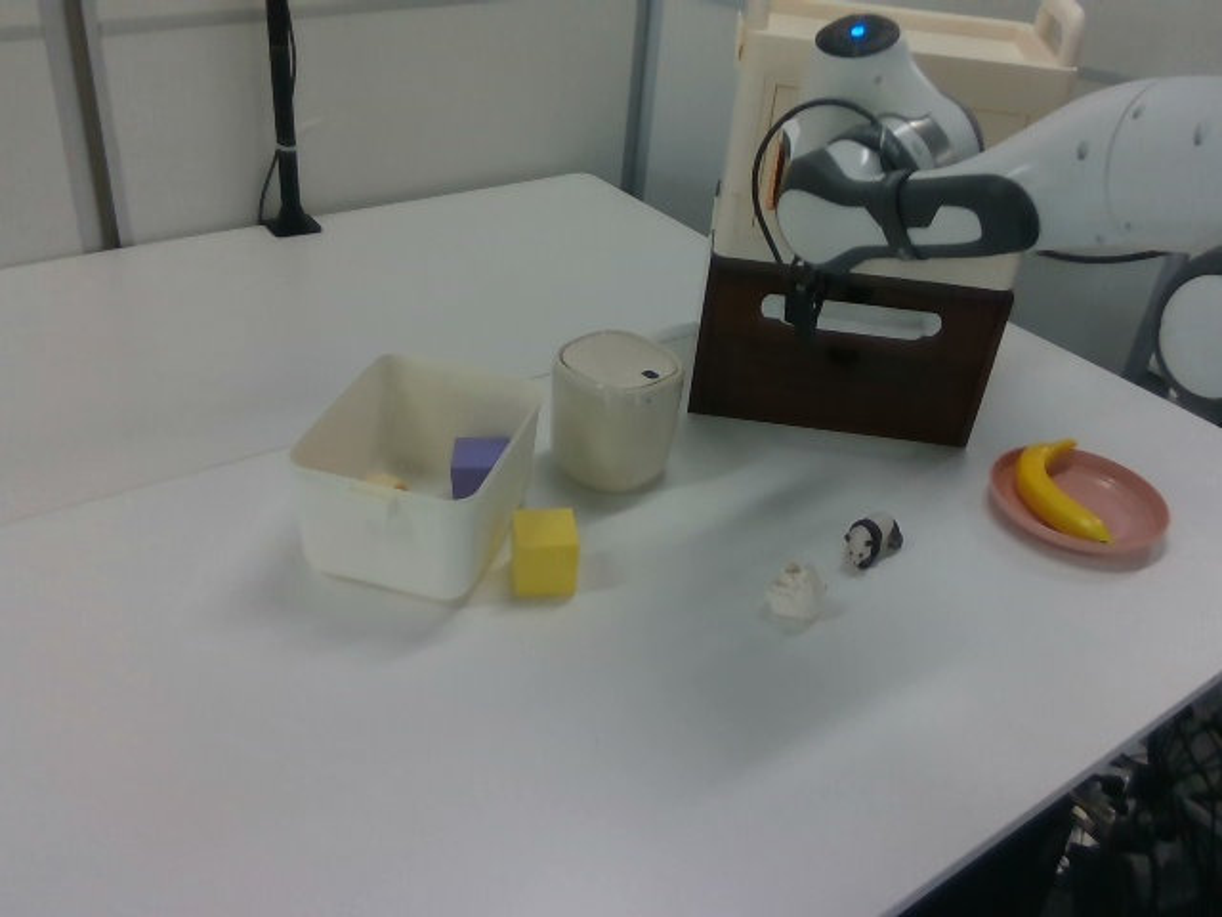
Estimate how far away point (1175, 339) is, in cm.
64.5
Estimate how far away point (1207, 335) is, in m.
0.622
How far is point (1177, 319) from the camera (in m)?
0.643
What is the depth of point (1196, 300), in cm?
63.0
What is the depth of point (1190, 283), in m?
0.639
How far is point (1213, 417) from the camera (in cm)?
65.0
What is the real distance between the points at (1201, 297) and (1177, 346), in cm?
3.1
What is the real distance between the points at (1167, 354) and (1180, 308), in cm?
2.9
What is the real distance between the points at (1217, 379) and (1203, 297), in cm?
4.5
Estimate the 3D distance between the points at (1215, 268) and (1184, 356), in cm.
4.9
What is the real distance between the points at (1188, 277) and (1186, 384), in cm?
5.9
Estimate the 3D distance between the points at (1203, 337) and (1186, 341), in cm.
1.2
